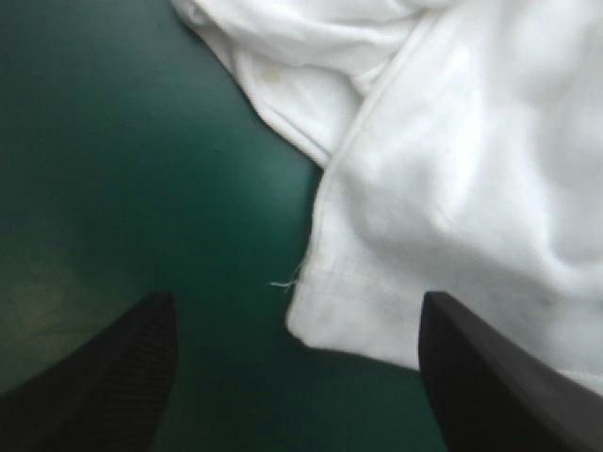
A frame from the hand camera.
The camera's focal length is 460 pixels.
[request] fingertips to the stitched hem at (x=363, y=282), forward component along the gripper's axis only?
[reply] 31 millimetres
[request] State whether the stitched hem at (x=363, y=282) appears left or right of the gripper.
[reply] right
